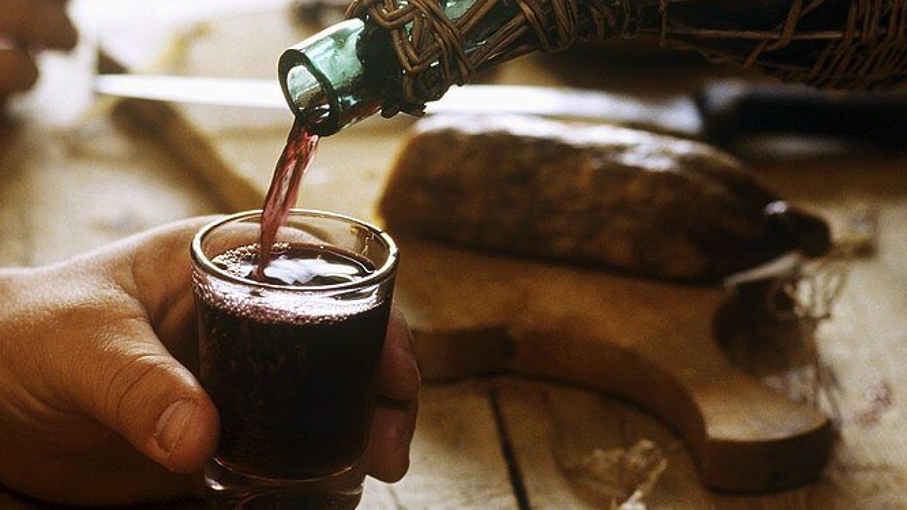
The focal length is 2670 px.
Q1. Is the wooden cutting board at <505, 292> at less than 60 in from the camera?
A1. Yes.

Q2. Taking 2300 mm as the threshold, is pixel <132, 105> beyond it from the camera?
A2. No.

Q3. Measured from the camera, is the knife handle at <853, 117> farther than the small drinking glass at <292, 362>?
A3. Yes.

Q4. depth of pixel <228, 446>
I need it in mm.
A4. 770 mm.

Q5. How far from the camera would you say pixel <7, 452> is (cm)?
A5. 81.4 cm.

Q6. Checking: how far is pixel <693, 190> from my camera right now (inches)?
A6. 36.2 in.

